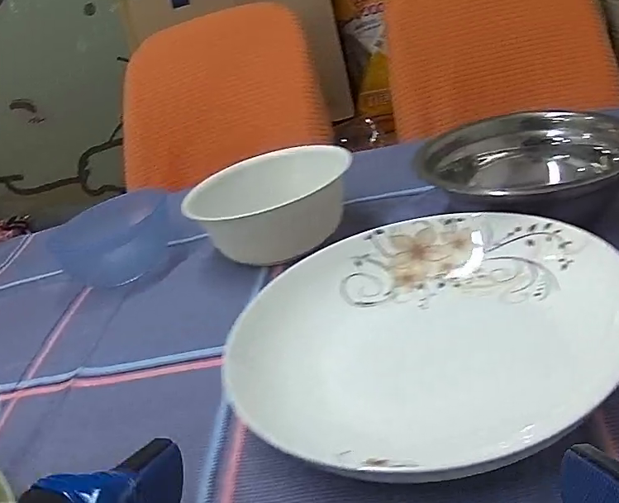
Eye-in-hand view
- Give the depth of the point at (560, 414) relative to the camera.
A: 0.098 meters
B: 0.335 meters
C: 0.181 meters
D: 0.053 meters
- C
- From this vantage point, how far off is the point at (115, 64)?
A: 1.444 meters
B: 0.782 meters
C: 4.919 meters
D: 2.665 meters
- A
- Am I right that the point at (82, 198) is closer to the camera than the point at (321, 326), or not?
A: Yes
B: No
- B
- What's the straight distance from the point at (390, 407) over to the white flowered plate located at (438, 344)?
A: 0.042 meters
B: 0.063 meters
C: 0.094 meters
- A
